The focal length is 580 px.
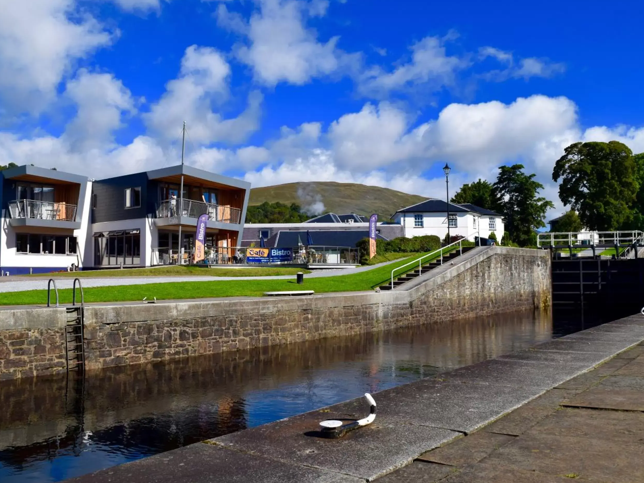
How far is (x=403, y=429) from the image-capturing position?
573 cm

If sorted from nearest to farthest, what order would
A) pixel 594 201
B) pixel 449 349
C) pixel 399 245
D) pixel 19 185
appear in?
1. pixel 449 349
2. pixel 19 185
3. pixel 399 245
4. pixel 594 201

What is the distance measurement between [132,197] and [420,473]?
36.7m

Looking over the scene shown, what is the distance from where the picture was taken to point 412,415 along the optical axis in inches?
245

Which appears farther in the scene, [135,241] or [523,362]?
[135,241]

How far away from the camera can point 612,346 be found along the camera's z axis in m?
10.7

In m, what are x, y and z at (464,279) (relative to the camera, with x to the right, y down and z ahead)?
(7.64, 2.06, 31.33)

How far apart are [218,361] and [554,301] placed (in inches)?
1269

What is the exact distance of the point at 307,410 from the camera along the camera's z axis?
414 inches

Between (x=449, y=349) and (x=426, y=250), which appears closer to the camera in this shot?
(x=449, y=349)

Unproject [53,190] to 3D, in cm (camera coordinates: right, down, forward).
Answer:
(-1765, -337, 3832)

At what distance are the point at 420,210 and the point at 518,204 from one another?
16779 millimetres

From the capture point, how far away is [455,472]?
448 centimetres

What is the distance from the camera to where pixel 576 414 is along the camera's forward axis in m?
6.01

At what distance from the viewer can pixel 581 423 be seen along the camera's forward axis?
5.63m

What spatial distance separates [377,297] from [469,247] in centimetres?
1594

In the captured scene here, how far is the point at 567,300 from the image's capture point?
41193mm

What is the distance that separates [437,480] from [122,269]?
31407mm

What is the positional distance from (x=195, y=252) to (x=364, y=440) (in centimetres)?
3100

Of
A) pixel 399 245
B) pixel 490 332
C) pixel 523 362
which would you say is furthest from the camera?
pixel 399 245

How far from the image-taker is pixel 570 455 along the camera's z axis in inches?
187

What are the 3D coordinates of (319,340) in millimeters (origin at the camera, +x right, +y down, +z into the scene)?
(-85, 3404, 20139)

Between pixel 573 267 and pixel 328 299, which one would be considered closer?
pixel 328 299
